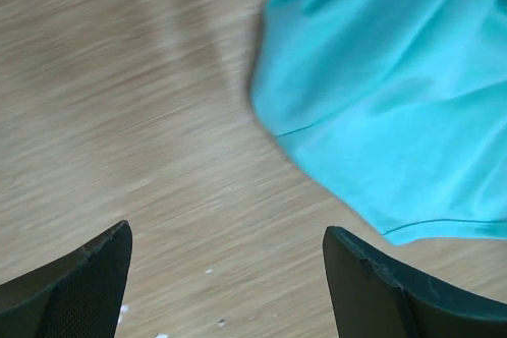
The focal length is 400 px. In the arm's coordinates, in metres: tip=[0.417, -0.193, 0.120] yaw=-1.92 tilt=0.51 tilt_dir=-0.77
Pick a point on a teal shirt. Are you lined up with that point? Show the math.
Teal shirt: pixel (408, 81)
Spot straight below the gripper: (193, 144)
Gap right in the image: about 0.107 m
Gap up in the image: about 0.042 m
Image right, in the arm's axes = (cos(yaw), sin(yaw)) = (cos(-1.92), sin(-1.92)) = (-0.342, -0.940)
Image up, in the arm's axes = (-sin(yaw), cos(yaw)) = (0.940, -0.342)
Move = gap right * image right + gap up * image up = 0.107 * (-0.342, -0.940) + 0.042 * (0.940, -0.342) = (0.003, -0.115) m
Goal = tip + move = (0.417, -0.193) + (0.003, -0.115) = (0.420, -0.308) m
Length of the move = sqrt(0.003^2 + (-0.115)^2) = 0.115 m
Lined up (within 0.02 m)? 0.115 >= 0.02, so no
